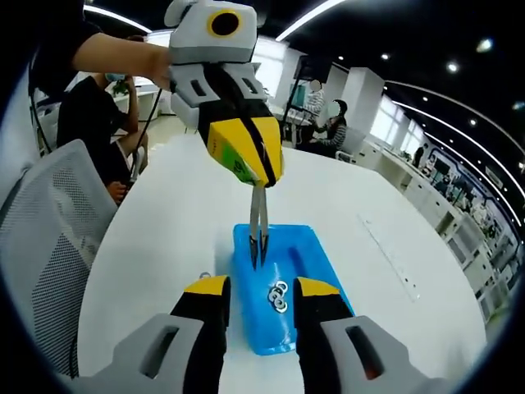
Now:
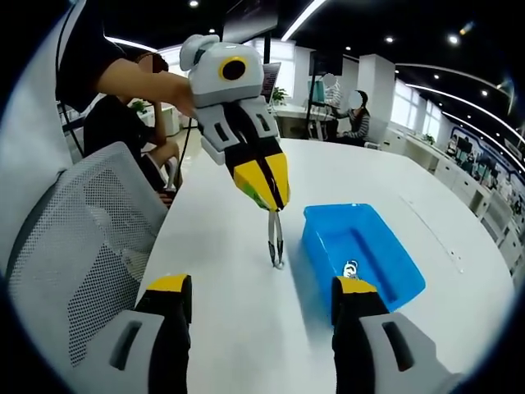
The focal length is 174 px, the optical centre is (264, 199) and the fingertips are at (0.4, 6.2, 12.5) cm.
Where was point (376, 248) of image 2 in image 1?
[312, 272]
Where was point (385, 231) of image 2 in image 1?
[321, 256]
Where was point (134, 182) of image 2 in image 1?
[89, 180]
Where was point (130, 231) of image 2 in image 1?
[82, 228]
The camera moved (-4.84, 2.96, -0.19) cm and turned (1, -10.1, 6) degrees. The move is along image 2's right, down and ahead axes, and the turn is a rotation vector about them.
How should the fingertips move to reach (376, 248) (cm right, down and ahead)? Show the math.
Match in image 1: (312, 272)
Lens distortion: too large to triangulate
Depth by eye ≈ 21.7 cm
Right of the camera ≈ 17.1 cm
Down from the camera ≈ 7.4 cm
From the fingertips = (right, down, depth) − fingertips = (17.1, 7.4, 21.7) − (0.4, 6.2, 12.5) = (16.7, 1.2, 9.2) cm
If I closed now, would that point be between the fingertips? no
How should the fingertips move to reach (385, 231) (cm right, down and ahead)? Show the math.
Match in image 1: (321, 256)
Lens distortion: noticeable, but triangulation still works here
Without the rotation = (321, 256) rotated by (-1, 10.1, -6) degrees = (364, 256)
Disparity in y = 256 − 231 = 25 px
Pixels from centre = 256 − 199 = 57 px
Depth = (focal length × move down − pixels from centre × move ahead) / disparity = (174 × 2.96 − 57 × (-0.19)) / 25 = (515.04 − (-10.83)) / 25 = 525.87 / 25 = 21.0 cm
Right of the camera ≈ 18.0 cm
Down from the camera ≈ 4.7 cm
From the fingertips = (right, down, depth) − fingertips = (18.0, 4.7, 21.0) − (0.4, 6.2, 12.5) = (17.6, -1.5, 8.5) cm
If I closed now, would that point be between the fingertips? no
